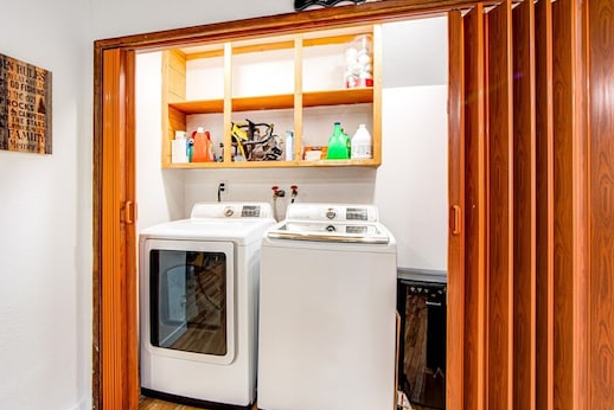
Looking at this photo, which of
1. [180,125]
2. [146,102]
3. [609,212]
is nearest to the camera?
[609,212]

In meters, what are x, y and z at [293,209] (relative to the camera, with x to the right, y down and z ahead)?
(-0.11, 0.03, 2.31)

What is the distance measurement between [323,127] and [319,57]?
1.84 ft

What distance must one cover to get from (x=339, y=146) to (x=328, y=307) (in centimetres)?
115

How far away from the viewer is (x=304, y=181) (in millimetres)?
2541

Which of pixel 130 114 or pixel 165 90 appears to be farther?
pixel 165 90

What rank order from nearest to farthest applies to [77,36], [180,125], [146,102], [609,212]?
[609,212]
[77,36]
[146,102]
[180,125]

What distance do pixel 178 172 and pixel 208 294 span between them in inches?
50.1

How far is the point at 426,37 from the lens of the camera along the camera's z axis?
2.36 meters

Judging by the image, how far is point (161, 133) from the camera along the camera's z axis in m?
2.39

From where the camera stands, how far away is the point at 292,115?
2566mm

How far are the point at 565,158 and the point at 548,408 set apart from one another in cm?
95

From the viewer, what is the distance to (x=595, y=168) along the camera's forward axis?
124 cm

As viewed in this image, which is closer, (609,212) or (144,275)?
(609,212)

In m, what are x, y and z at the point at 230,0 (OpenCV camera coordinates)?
(-0.39, -1.02, 1.47)

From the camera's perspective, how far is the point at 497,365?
134 cm

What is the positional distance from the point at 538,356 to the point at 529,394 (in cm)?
15

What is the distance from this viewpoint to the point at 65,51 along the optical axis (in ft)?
4.97

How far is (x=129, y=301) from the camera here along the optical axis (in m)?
1.73

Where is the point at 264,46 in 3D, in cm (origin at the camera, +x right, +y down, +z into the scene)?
(-36, -132, 249)

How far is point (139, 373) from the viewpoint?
1.90 metres

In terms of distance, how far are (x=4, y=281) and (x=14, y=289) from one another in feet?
0.22

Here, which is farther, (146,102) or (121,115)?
(146,102)
